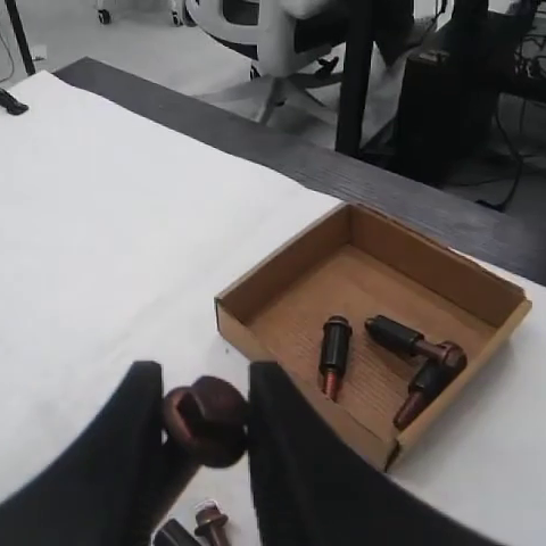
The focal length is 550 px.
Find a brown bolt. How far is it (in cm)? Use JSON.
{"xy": [211, 520], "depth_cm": 31.2}
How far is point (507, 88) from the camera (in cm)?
173.1
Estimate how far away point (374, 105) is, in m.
1.859
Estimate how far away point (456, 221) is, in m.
0.498
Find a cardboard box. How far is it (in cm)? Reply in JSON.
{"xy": [357, 266], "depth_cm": 46.0}
